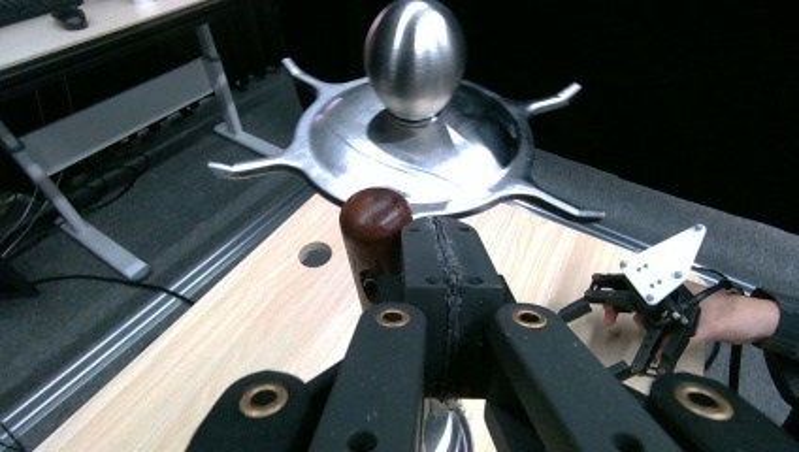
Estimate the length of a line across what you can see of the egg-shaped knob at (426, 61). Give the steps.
Real size: about 3.5 cm
Edge pixels: (364, 61), (464, 61)
Size in the image = 464 - 364 = 100 px
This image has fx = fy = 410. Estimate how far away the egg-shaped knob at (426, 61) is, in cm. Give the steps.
Depth = focal length * real size / size in the image = 410 * 3.5 / 100 = 14.3 cm
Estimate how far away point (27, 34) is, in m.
0.94
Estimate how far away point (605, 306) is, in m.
0.48
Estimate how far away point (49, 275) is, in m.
1.44
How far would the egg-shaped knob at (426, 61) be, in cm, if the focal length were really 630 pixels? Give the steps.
Depth = focal length * real size / size in the image = 630 * 3.5 / 100 = 22.1 cm
